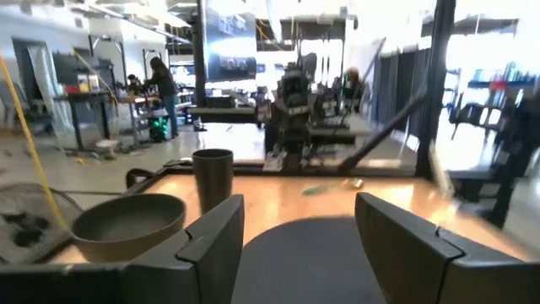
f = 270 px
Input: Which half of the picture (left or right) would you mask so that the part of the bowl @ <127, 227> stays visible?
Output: Right
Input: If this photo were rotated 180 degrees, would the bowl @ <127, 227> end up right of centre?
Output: Yes
